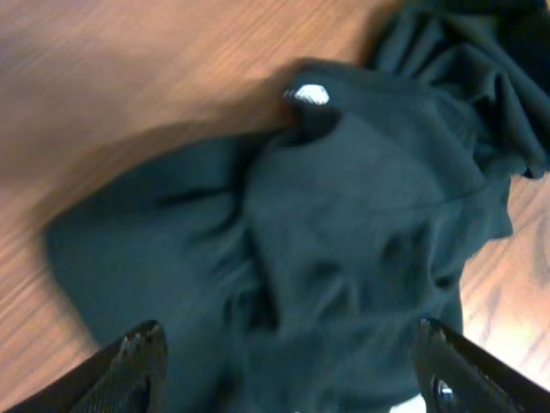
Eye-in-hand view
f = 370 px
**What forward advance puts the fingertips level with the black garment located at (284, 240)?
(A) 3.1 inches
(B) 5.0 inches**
(B) 5.0 inches

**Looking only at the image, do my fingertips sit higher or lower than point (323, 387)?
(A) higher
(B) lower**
(A) higher

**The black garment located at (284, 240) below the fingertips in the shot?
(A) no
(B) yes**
(A) no

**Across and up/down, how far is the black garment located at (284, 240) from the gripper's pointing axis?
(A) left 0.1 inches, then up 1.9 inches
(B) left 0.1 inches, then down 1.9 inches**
(B) left 0.1 inches, then down 1.9 inches

